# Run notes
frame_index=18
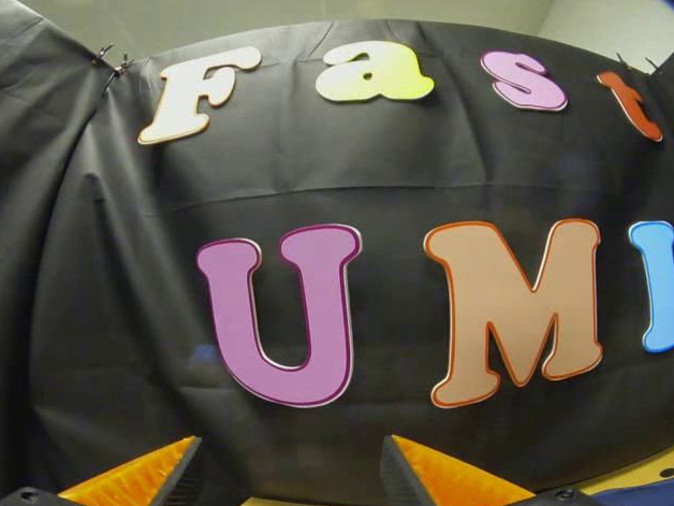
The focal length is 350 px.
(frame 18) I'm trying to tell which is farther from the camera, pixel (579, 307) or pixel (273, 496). pixel (273, 496)
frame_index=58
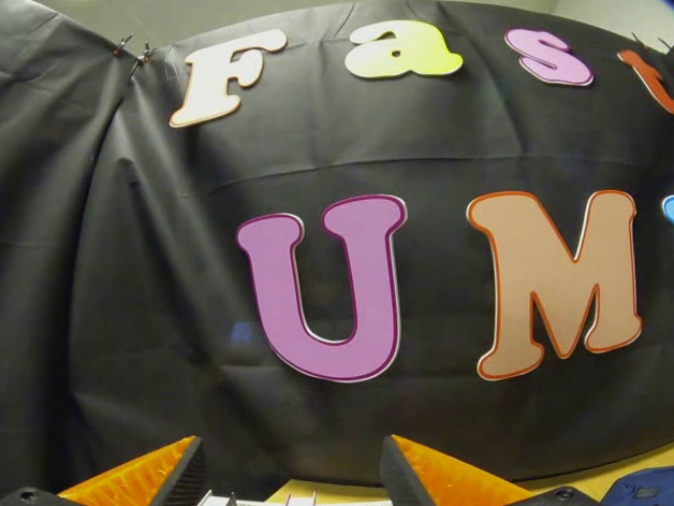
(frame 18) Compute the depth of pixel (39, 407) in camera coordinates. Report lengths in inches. 14.7 inches
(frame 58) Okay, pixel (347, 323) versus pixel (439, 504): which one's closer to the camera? pixel (439, 504)
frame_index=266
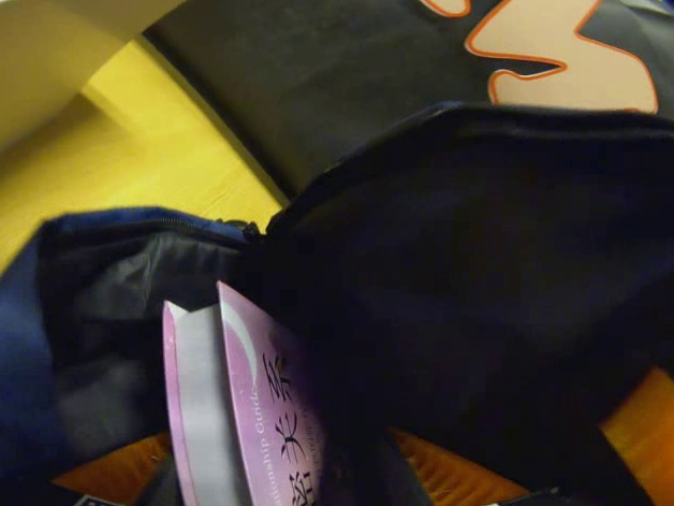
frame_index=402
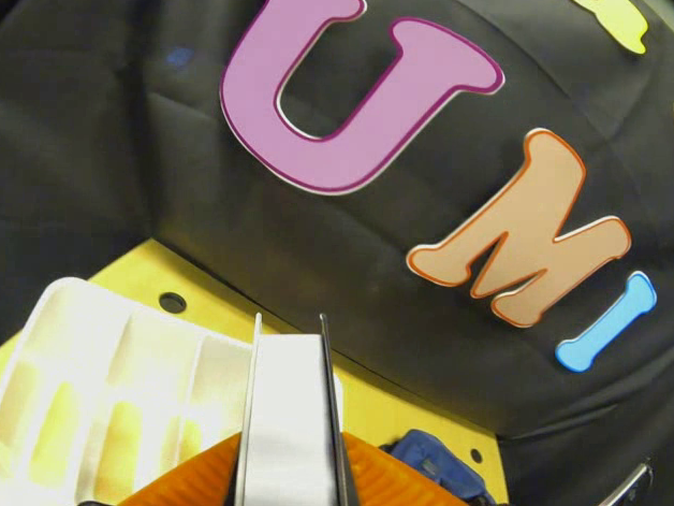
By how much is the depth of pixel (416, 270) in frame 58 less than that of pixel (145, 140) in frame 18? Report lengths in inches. 5.4 inches
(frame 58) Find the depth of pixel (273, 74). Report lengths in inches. 24.0 inches
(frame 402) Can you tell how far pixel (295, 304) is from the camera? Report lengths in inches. 23.3 inches
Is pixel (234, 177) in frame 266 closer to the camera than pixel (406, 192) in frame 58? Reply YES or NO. YES
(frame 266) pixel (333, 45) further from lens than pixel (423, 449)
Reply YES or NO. YES
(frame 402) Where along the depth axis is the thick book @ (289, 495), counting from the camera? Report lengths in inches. 3.1 inches
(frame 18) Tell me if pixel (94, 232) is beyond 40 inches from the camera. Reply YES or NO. NO
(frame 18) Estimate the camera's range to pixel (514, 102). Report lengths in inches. 20.9 inches
